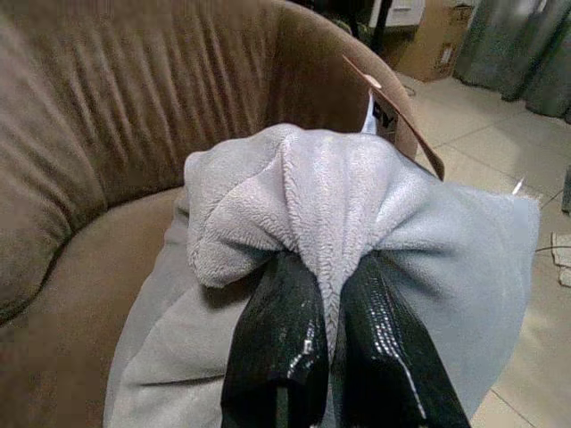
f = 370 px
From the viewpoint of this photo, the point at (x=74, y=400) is 0.41 metres away.
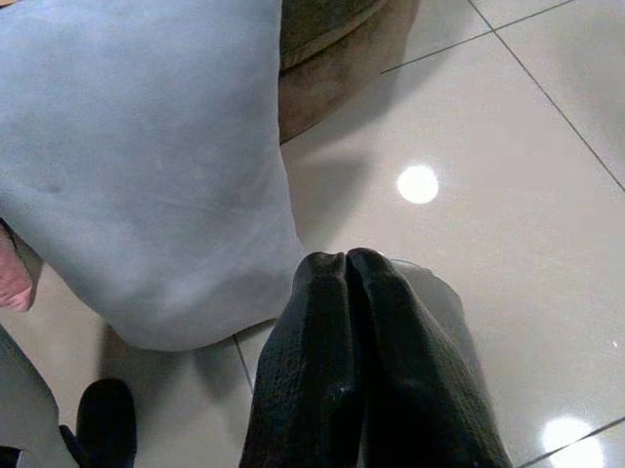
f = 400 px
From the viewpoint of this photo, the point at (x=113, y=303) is 0.34 metres away.
